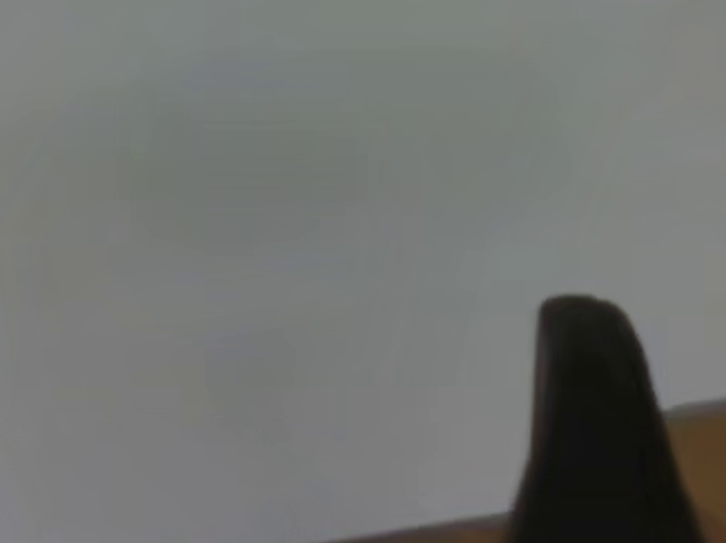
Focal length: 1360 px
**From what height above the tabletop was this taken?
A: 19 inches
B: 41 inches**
A

